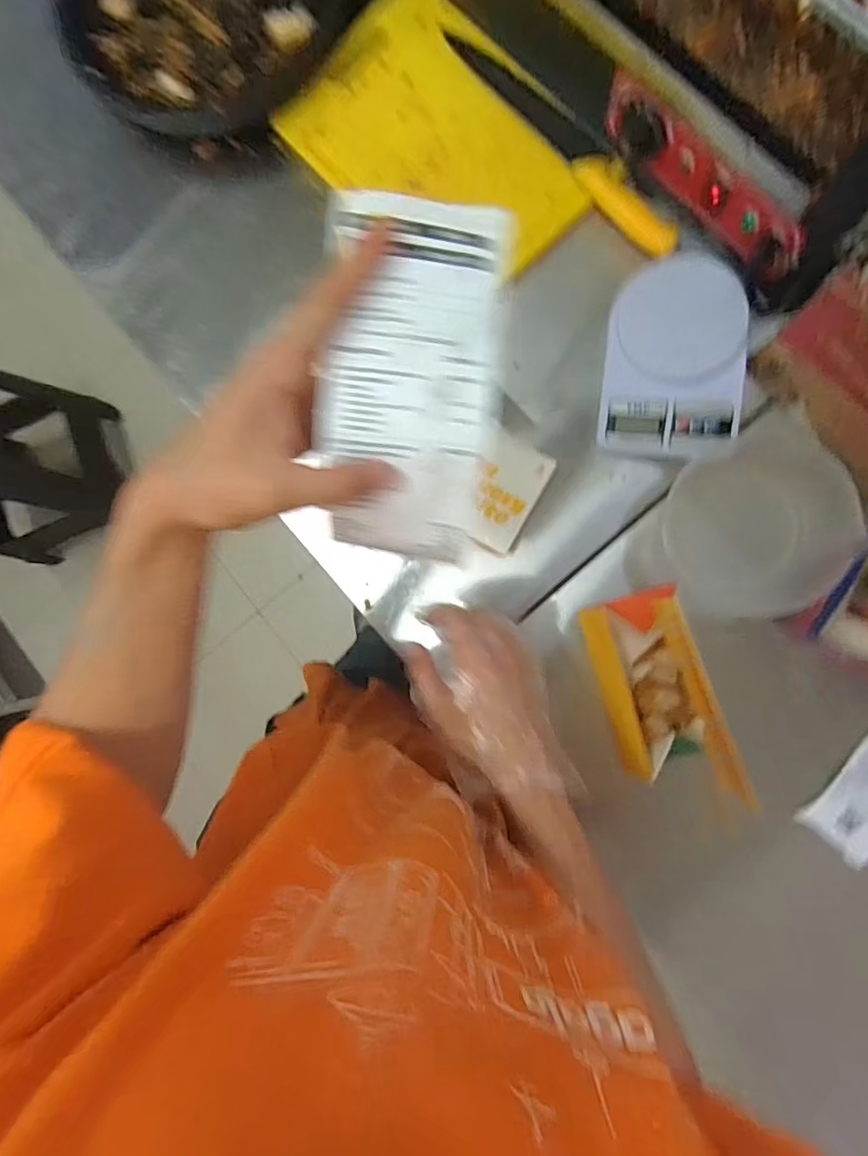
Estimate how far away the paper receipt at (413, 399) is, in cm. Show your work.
Edges: (422, 198), (393, 553)
Real span across the view ~ 17.8 cm
Apparent span = sqrt((422 - 393)**2 + (553 - 198)**2) = 356 px
Focal length ~ 550 px
Depth = focal length * real span / apparent span = 550 * 17.8 / 356 = 27.5 cm
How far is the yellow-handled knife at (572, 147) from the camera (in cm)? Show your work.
Edges: (451, 32), (654, 257)
Real span across the view ~ 32.1 cm
Apparent span = sqrt((654 - 451)**2 + (257 - 32)**2) = 303 px
Depth = focal length * real span / apparent span = 550 * 32.1 / 303 = 58.3 cm
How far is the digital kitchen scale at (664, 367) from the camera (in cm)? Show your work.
Edges: (675, 253), (675, 459)
Real span across the view ~ 20.7 cm
Apparent span = 459 - 253 = 206 px
Depth = focal length * real span / apparent span = 550 * 20.7 / 206 = 55.3 cm
